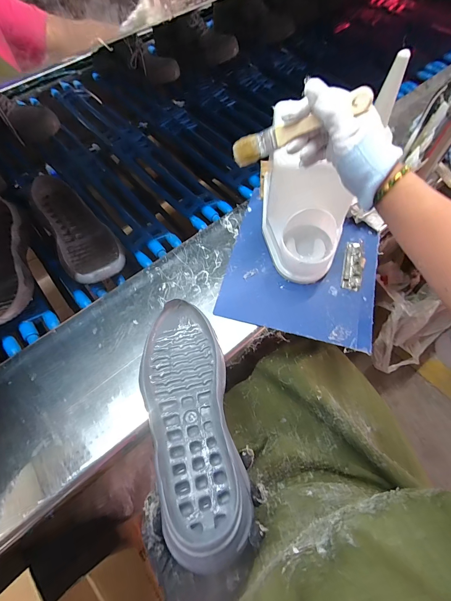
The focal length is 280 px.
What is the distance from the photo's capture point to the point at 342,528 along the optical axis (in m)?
0.221

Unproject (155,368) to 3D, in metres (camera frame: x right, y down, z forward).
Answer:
(-0.098, 0.095, 0.399)

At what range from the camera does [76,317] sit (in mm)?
492

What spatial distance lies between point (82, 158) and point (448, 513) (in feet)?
2.938

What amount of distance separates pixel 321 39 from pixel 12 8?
0.853m

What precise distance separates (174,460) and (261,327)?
0.748 feet

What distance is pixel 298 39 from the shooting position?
3.114 ft

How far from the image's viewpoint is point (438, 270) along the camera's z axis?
29.2 centimetres

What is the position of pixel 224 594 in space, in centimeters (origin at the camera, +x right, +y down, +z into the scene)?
(-0.1, 29.6, 28.6)

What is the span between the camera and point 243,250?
0.536 meters

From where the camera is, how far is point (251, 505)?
0.995 feet

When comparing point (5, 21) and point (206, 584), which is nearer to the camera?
point (206, 584)

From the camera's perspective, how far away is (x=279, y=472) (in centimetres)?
44.3

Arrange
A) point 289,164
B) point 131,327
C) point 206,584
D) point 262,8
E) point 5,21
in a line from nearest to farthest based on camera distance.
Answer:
1. point 206,584
2. point 289,164
3. point 131,327
4. point 5,21
5. point 262,8

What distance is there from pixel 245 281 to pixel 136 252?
246 mm

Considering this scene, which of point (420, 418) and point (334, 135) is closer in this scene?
point (334, 135)

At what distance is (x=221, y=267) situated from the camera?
1.713 ft

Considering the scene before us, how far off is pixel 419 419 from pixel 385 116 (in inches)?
38.85

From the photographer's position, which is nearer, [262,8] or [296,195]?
[296,195]

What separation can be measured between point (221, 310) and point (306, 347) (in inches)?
7.47

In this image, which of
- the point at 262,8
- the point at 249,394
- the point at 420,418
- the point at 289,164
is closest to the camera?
the point at 289,164

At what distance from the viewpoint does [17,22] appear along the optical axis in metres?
0.594

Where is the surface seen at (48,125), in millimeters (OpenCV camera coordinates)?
(-462, -457, 743)
